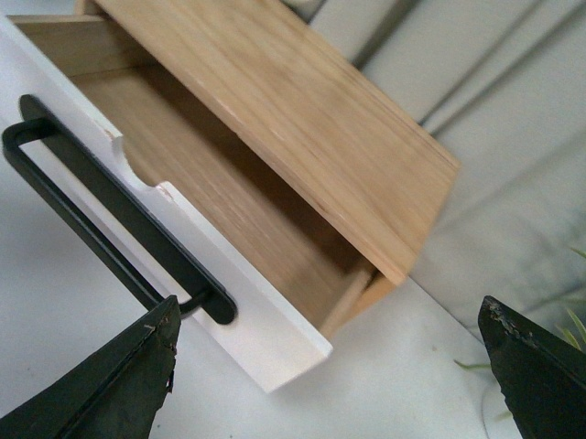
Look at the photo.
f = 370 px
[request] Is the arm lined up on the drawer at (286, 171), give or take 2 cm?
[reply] Nope
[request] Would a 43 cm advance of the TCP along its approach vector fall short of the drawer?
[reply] Nope
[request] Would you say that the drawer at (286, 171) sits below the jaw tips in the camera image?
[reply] Nope
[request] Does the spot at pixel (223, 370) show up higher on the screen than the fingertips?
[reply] Nope
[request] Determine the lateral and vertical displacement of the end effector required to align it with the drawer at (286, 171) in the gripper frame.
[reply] Left 1.4 cm; down 3.2 cm
